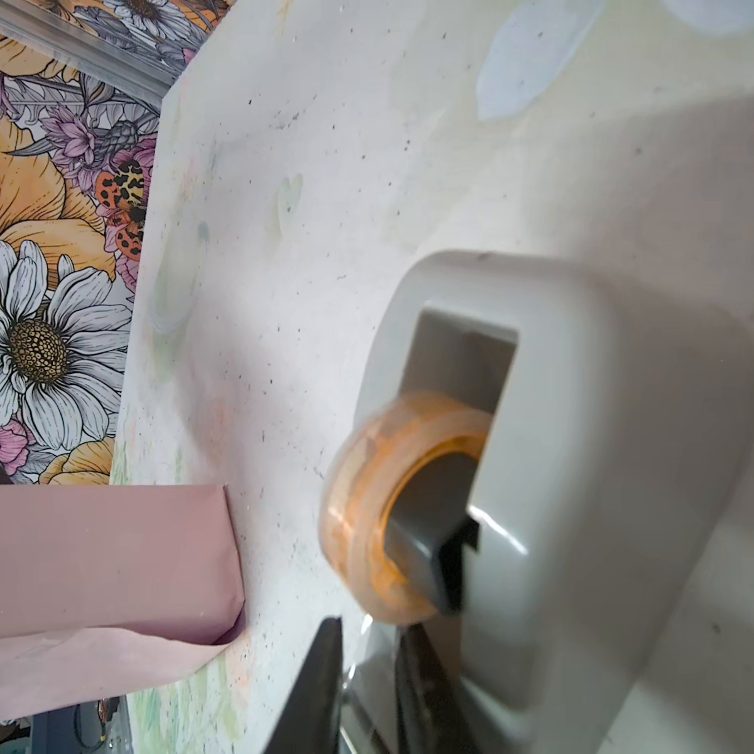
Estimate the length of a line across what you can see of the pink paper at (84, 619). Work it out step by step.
Physical size ≈ 12.5 cm
Edge pixels: (57, 486), (101, 697)
Size in pixels = √((101 − 57)² + (697 − 486)²) = 216 px
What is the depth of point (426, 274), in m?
0.08
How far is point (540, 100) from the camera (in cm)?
12.0
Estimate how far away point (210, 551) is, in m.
0.26
